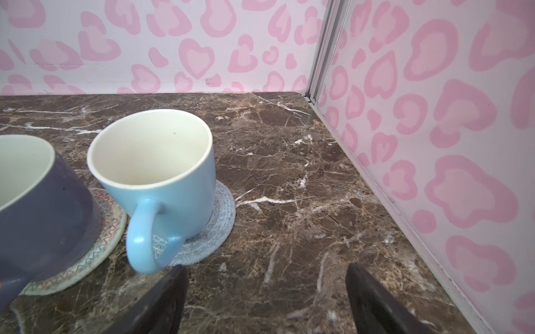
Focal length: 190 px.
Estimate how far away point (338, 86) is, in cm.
45.2
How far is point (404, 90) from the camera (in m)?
0.303
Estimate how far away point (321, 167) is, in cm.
30.5
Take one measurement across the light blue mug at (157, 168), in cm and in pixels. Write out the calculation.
Physical span: about 11.3 cm
Endpoints: (134, 113), (187, 238)
Span in the image = sqrt((187 - 134)^2 + (238 - 113)^2) = 136 px
